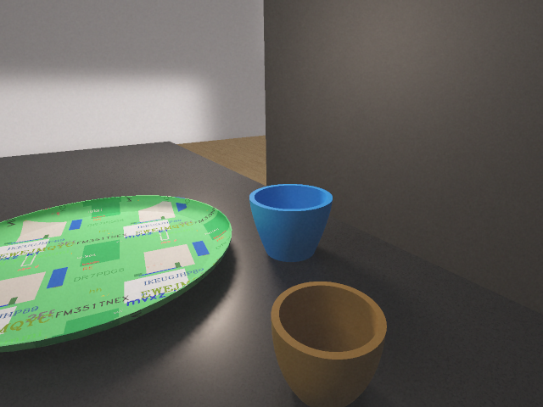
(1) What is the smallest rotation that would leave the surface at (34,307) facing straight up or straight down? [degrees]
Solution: 0 degrees
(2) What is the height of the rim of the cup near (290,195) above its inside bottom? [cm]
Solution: 5.3 cm
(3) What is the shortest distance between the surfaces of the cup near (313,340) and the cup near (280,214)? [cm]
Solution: 8.2 cm
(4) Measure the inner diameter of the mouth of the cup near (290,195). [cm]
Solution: 6.7 cm
